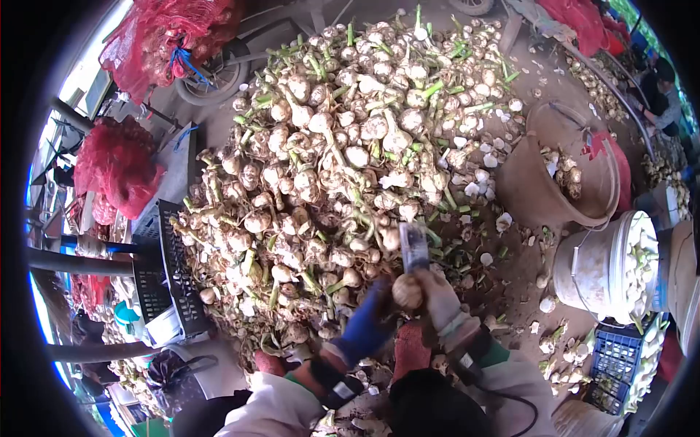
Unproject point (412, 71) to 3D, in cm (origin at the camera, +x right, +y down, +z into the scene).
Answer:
(10.9, -39.8, 47.6)

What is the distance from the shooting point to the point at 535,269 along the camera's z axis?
519 mm

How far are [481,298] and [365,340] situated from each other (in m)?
0.356

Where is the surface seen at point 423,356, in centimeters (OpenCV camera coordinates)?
(13.2, 32.7, 48.0)

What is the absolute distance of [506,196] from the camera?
0.514 meters

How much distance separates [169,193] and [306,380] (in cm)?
82.0

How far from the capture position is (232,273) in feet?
1.534

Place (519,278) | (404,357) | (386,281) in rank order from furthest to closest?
(519,278), (404,357), (386,281)

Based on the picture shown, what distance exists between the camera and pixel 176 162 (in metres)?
0.618

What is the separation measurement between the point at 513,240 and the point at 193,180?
106.7cm

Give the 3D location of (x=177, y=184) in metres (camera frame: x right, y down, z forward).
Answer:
(-0.716, -0.149, 0.592)

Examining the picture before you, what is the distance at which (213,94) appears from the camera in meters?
0.700

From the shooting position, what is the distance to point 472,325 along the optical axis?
12.15 inches

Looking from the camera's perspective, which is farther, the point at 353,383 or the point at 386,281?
the point at 386,281

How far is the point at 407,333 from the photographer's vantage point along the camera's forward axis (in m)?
0.500

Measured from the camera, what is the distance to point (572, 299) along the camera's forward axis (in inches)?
16.11

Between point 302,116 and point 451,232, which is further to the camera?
point 451,232

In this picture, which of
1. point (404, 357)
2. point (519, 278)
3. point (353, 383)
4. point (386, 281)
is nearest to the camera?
point (353, 383)

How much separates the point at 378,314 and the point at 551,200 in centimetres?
37.0

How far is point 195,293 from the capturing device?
1.617 feet

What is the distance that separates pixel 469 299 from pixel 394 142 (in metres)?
0.433

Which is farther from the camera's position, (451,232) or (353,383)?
(451,232)

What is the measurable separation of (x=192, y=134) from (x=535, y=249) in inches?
51.91
